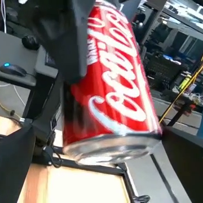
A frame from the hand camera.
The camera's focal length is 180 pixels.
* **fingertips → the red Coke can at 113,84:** 2.9 cm.
